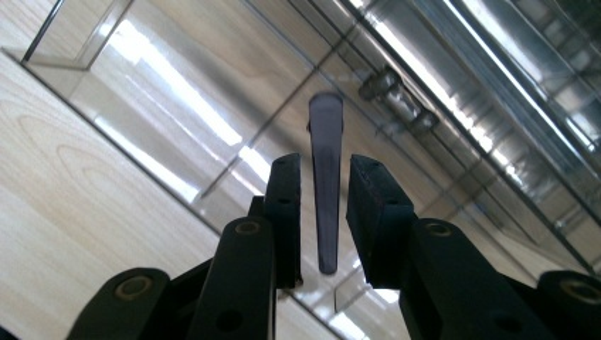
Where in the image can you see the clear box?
[213, 121]

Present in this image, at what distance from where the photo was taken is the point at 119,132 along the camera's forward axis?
0.646ft

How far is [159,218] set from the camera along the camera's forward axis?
8.11 inches

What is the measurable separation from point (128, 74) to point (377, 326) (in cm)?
23.6

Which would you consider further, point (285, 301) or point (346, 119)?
point (285, 301)

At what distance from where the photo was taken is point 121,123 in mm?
196

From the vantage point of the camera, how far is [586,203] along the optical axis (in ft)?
0.651

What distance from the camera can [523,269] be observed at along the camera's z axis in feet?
0.677

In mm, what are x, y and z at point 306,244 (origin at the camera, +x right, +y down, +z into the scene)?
(5, 50, 207)

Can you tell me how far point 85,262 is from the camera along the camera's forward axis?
8.40 inches

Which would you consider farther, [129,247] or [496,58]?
[129,247]

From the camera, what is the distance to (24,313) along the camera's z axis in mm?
222

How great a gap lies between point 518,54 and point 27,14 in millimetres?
296

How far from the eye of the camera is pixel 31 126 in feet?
0.649

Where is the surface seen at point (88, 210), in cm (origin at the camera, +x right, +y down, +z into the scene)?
(-14.3, 2.7, 20.7)

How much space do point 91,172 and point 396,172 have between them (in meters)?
0.199

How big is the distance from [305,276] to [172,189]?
0.107m
